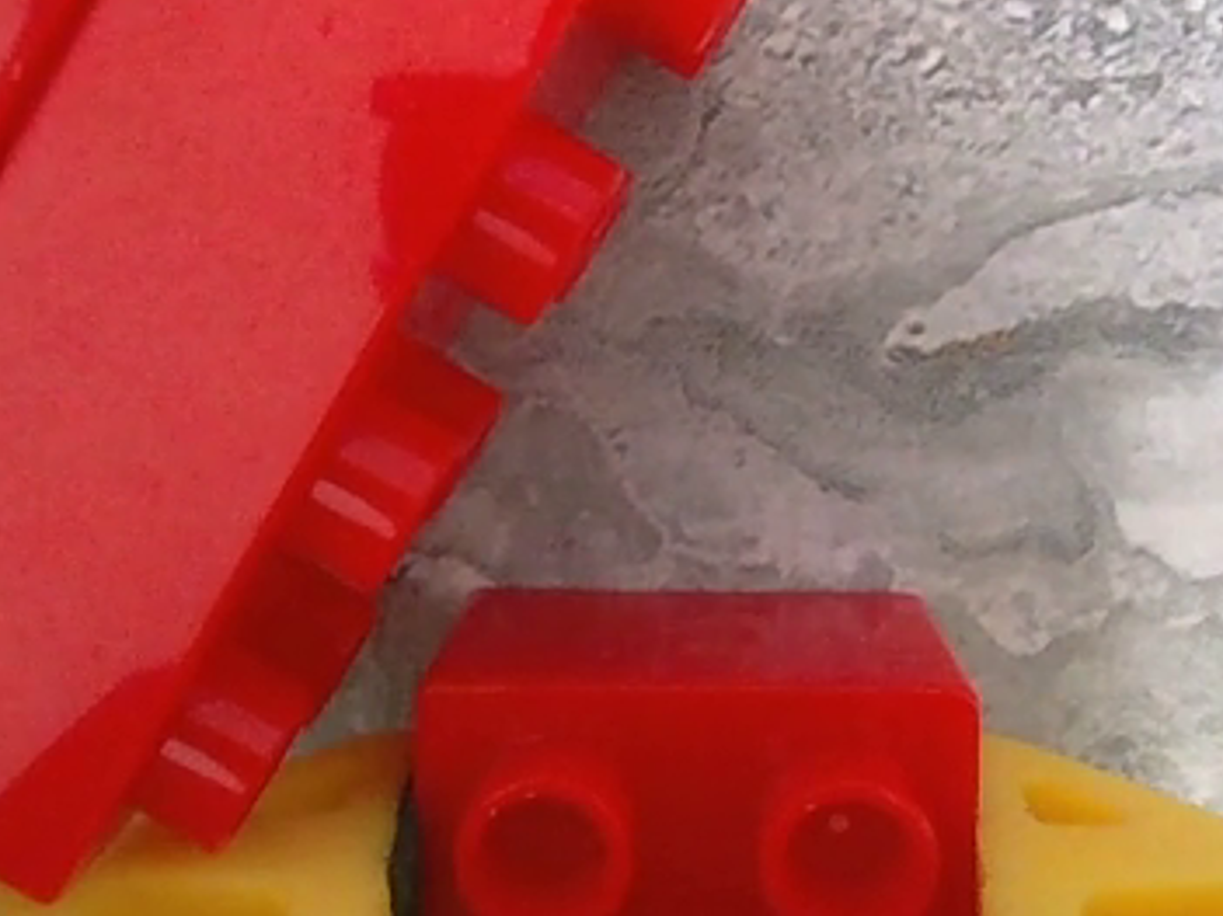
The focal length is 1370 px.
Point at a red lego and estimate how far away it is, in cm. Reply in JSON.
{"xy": [698, 806], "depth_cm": 7.3}
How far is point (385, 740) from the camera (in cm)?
8.8
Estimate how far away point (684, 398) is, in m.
0.093
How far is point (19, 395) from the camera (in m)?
0.063
